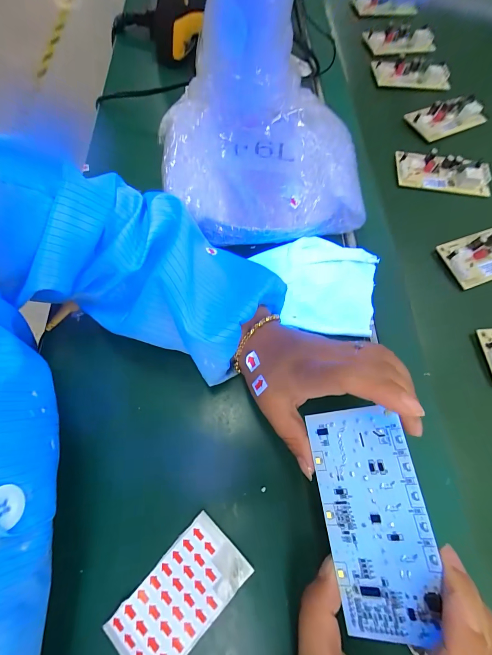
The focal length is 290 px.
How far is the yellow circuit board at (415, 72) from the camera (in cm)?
46.0
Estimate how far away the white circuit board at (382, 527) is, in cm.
16.7
